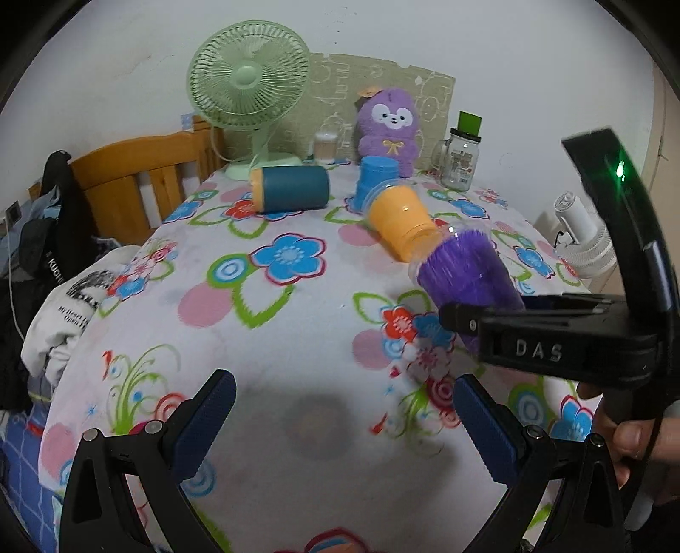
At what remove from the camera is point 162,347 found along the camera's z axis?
0.583ft

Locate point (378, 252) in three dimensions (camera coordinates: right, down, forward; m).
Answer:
(0.042, -0.052, 0.297)

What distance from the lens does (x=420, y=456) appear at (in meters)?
0.139

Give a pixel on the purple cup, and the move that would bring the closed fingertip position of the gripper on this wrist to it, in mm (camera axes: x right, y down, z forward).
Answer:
(463, 272), offset (79, -51, 27)

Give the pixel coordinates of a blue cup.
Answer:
(376, 179)

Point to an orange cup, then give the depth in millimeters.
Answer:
(402, 223), 263 millimeters

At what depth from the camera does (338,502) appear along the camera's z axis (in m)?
0.116

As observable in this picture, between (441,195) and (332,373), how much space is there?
45.0 centimetres

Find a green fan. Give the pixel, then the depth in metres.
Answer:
(249,83), 0.292 metres

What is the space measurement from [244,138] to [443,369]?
2.141 ft

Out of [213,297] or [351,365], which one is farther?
[213,297]

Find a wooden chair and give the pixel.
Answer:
[113, 207]

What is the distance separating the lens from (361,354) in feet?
0.642

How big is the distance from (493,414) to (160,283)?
0.979ft

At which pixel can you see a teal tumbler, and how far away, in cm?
(291, 194), 33.4 cm

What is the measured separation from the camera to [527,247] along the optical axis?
1.200 feet

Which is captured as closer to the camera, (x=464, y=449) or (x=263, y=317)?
(x=464, y=449)

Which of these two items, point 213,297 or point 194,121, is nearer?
point 213,297

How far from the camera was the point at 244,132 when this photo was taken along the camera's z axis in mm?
522

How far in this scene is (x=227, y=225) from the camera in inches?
12.73

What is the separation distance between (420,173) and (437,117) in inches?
6.59

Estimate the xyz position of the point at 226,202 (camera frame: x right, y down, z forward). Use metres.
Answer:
(-0.189, -0.155, 0.378)

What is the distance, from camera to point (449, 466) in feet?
0.438
